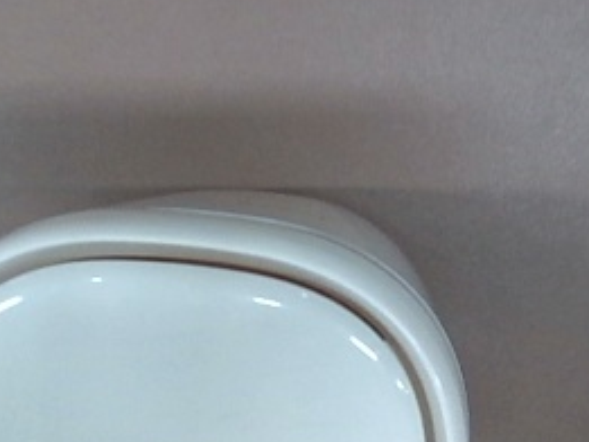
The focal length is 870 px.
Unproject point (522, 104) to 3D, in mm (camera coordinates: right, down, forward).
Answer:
(81, -41, 306)

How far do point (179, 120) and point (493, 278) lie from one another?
127 millimetres

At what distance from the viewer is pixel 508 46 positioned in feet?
0.998

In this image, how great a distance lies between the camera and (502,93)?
1.004ft

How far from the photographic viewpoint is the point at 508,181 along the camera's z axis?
309 mm

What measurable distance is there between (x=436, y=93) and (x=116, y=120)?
11.5 cm

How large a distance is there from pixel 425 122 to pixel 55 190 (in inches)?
5.39

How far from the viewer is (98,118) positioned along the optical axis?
0.323m

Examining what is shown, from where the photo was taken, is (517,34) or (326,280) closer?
(326,280)

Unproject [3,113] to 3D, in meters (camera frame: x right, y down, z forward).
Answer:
(-0.104, -0.038, 0.327)

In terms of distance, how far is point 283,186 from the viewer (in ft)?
1.045

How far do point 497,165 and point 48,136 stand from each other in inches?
6.39

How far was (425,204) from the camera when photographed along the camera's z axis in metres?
0.313

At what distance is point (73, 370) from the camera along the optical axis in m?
0.189

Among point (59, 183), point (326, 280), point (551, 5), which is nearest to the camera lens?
point (326, 280)

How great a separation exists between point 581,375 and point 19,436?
0.207 meters

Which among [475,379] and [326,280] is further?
[475,379]

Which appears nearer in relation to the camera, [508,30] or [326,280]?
[326,280]

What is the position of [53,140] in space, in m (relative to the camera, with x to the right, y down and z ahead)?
(-0.087, -0.028, 0.326)

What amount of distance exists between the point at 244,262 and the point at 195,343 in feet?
0.067

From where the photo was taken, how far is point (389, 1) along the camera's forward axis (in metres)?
0.307

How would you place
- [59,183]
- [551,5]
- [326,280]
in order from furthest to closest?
1. [59,183]
2. [551,5]
3. [326,280]

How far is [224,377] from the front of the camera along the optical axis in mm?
187
